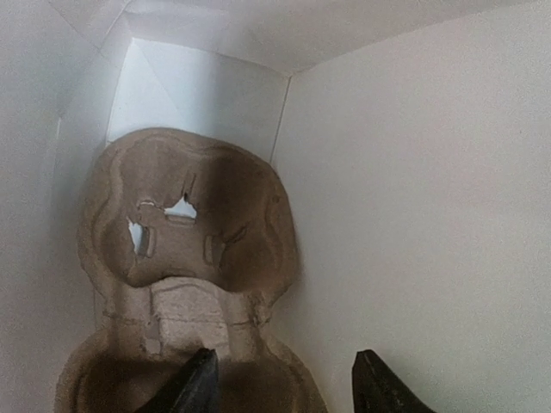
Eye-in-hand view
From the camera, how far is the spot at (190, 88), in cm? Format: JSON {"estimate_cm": 17.1}
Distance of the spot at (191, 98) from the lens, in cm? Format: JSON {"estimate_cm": 17.3}
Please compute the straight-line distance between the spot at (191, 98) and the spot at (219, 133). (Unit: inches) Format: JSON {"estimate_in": 1.2}
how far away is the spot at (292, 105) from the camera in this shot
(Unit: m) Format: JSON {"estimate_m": 0.179}
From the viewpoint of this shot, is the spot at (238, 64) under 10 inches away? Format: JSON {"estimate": true}
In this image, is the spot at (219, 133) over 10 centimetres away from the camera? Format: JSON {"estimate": true}
